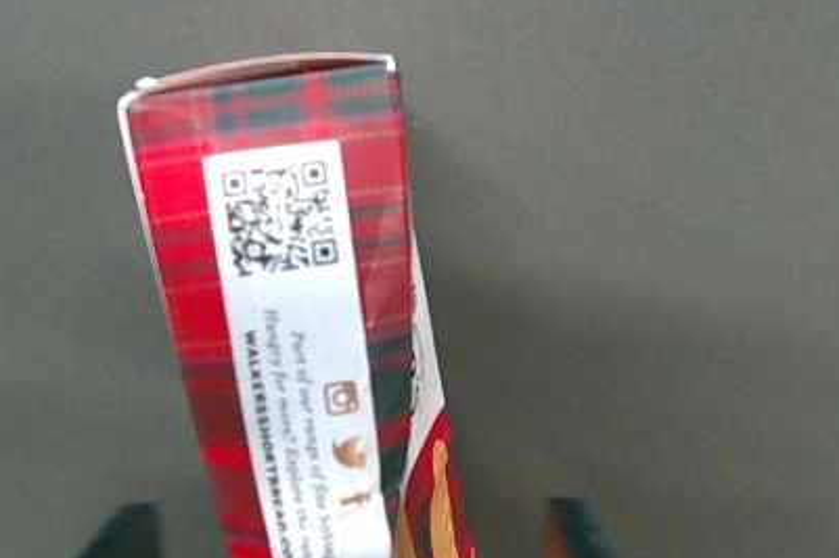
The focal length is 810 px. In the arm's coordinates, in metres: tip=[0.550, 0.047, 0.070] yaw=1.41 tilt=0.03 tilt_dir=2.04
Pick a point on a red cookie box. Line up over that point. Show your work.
Red cookie box: at (316, 414)
Spot straight below the gripper: (345, 517)
Error right in the image ~ -0.001 m
Error up in the image ~ 0.037 m
Image right, in the arm's axes = (cos(yaw), sin(yaw)) = (cos(1.41), sin(1.41)) = (0.160, 0.987)
Image up, in the arm's axes = (-sin(yaw), cos(yaw)) = (-0.987, 0.160)
Move = error right * image right + error up * image up = -0.001 * (0.160, 0.987) + 0.037 * (-0.987, 0.160) = (-0.037, 0.005) m
Goal = tip + move = (0.550, 0.047) + (-0.037, 0.005) = (0.513, 0.052) m
Length of the move = sqrt((-0.037)**2 + 0.005**2) = 0.037 m
Lined up before the move (within 0.02 m)? 0.037 >= 0.02, so no
